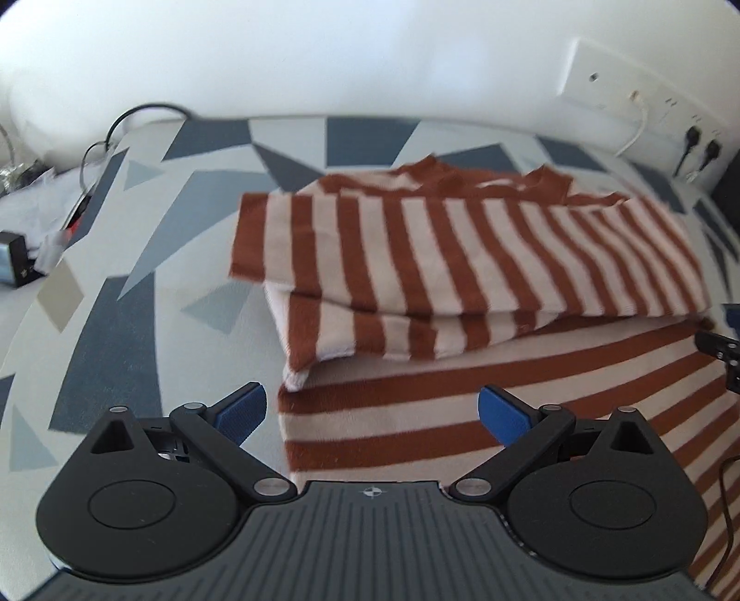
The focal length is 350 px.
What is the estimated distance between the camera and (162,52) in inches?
10.41

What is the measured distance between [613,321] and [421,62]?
12.92 inches

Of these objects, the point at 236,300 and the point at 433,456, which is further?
the point at 236,300

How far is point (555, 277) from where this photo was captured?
8.32 inches

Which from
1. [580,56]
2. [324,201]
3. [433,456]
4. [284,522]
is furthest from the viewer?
[580,56]

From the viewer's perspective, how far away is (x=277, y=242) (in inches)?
8.02

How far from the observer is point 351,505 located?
0.055m

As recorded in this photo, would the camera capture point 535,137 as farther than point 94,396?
Yes

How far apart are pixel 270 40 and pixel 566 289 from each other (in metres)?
0.377

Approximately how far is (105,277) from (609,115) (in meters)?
0.614

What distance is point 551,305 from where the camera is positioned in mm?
200

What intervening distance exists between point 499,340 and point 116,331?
0.840ft

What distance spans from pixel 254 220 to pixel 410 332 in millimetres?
124

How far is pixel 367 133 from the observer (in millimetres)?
338

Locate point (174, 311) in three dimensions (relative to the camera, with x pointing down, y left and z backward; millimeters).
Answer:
(5, 133, -205)

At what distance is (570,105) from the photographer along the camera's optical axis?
1.125ft

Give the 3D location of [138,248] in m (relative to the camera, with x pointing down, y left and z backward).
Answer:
(-0.046, 0.195, -0.239)

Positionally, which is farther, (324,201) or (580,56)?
(580,56)

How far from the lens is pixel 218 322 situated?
20.1 centimetres

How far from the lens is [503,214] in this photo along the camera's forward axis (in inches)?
9.96

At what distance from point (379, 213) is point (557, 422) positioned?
190 mm

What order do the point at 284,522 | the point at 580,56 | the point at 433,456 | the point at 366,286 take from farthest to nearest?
the point at 580,56
the point at 366,286
the point at 433,456
the point at 284,522

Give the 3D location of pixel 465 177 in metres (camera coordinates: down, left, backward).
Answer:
(-0.112, -0.082, -0.284)
